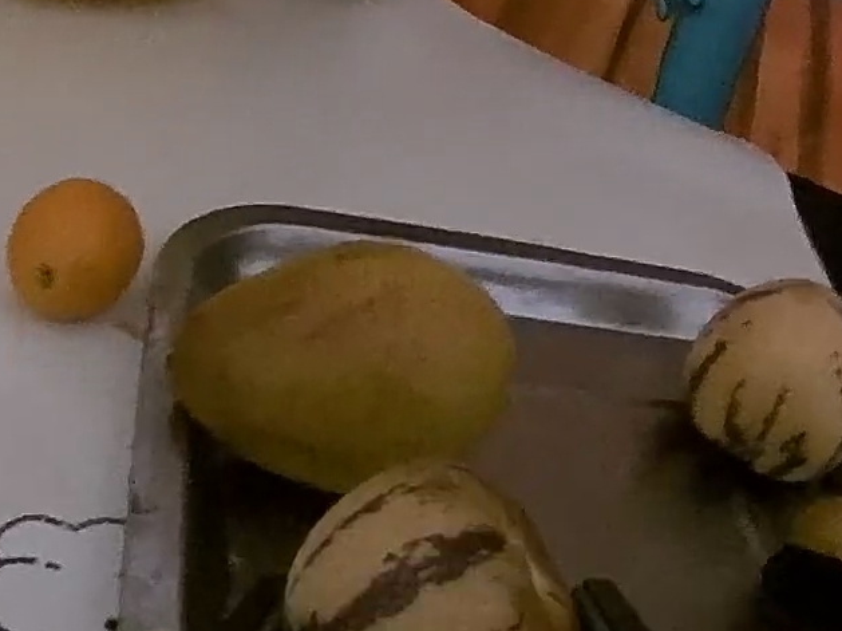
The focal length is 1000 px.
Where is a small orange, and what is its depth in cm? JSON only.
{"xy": [78, 235], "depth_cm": 22.4}
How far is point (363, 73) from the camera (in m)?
0.418
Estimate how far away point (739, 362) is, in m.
0.253
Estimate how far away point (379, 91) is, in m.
0.408
